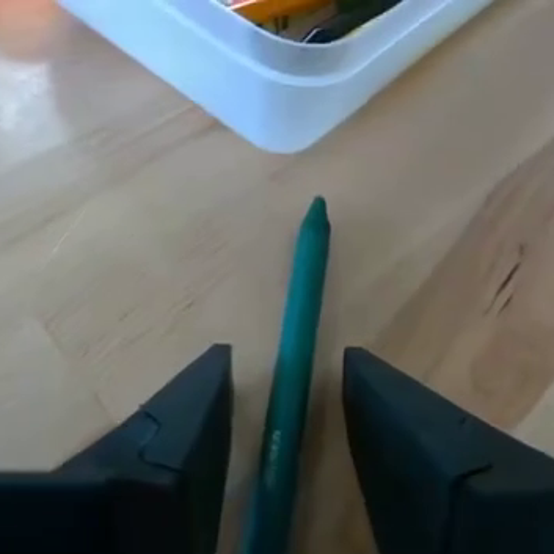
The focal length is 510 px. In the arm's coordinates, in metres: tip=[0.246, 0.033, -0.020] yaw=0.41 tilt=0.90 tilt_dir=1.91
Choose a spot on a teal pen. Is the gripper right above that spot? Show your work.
Teal pen: at (266, 535)
Spot straight below the gripper: (293, 375)
Offset right in the image ~ -0.008 m
Offset up in the image ~ -0.033 m
Image right, in the arm's axes = (cos(yaw), sin(yaw)) = (cos(0.41), sin(0.41)) = (0.917, 0.399)
Image up, in the arm's axes = (-sin(yaw), cos(yaw)) = (-0.399, 0.917)
Move = offset right * image right + offset up * image up = -0.008 * (0.917, 0.399) + (-0.033) * (-0.399, 0.917) = (0.006, -0.033) m
New position = tip + move = (0.246, 0.033) + (0.006, -0.033) = (0.252, 0.000) m
Distance to move = sqrt(0.006**2 + (-0.033)**2) = 0.034 m
Lined up (within 0.02 m)? 0.034 >= 0.02, so no
